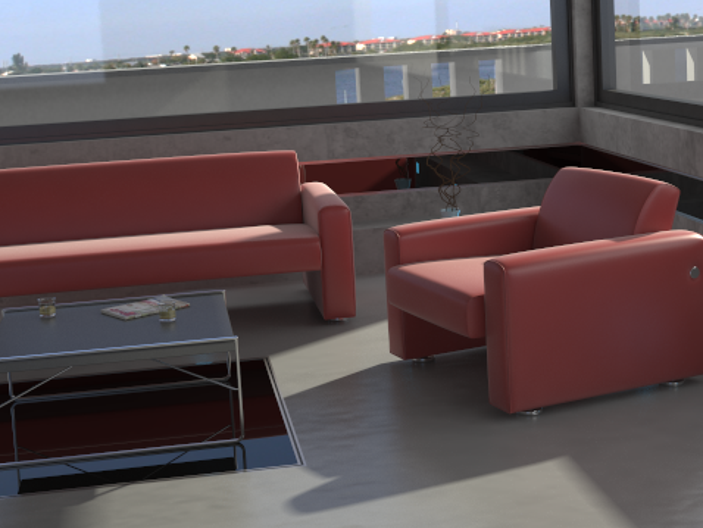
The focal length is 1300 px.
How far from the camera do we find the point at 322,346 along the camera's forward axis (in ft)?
22.2

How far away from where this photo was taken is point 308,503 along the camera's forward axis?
466 centimetres

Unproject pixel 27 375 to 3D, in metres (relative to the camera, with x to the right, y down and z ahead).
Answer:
(-1.60, 0.55, 6.54)

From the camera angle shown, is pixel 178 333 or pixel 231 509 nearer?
pixel 231 509

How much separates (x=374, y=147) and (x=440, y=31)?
92 centimetres

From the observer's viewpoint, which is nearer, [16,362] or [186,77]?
[16,362]

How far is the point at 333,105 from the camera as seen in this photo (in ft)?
28.5

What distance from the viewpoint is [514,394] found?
17.6 feet

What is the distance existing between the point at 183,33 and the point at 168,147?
2.51 feet

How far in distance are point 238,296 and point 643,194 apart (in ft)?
10.2

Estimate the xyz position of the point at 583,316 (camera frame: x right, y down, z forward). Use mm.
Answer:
(962, 218, 5427)

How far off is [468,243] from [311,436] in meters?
1.42

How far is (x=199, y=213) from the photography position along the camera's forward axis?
7.69m

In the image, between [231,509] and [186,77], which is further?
[186,77]

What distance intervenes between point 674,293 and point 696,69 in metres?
2.17

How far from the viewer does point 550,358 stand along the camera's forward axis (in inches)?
212

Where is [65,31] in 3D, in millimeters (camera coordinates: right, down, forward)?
(-1852, -1504, 8386)

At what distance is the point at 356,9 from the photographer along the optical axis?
864 centimetres

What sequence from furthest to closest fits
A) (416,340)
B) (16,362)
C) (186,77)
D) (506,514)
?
(186,77)
(416,340)
(16,362)
(506,514)

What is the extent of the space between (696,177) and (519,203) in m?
2.03

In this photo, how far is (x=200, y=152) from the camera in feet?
27.9

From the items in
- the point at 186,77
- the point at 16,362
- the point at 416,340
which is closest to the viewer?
the point at 16,362

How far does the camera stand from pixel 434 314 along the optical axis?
5679 mm
